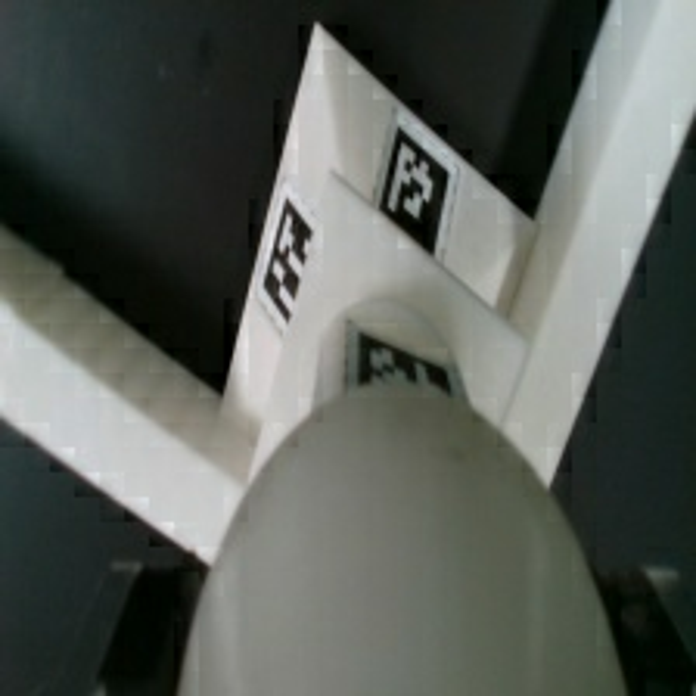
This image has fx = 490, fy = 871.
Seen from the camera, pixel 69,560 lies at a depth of 21.1 cm.
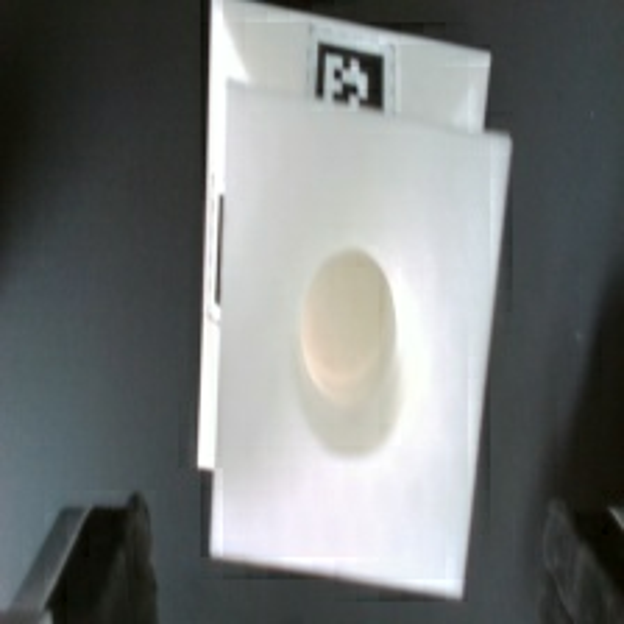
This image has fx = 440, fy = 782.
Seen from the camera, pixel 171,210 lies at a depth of 15.1 cm.
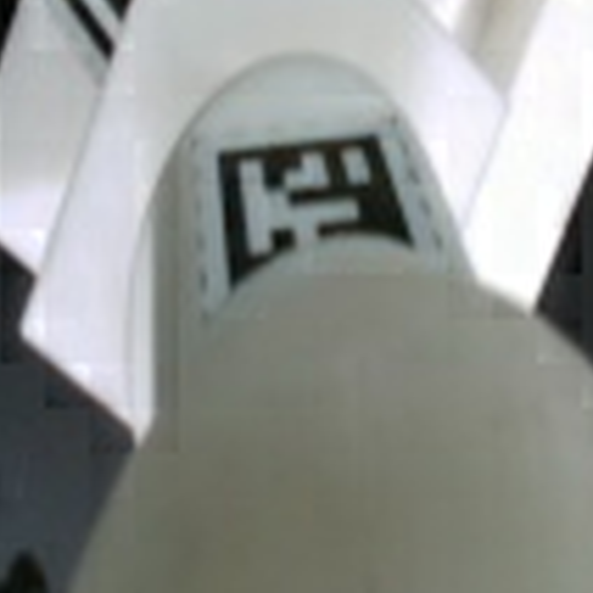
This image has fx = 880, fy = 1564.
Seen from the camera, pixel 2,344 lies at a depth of 20.3 cm.
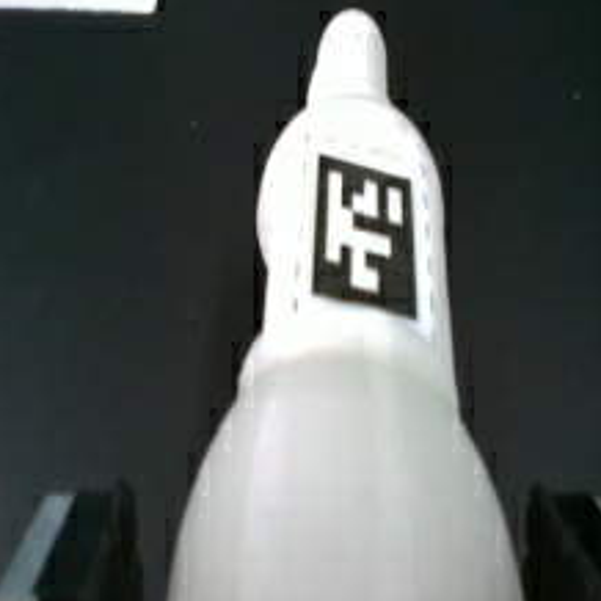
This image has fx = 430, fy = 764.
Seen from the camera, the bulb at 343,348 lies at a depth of 7.3 cm.
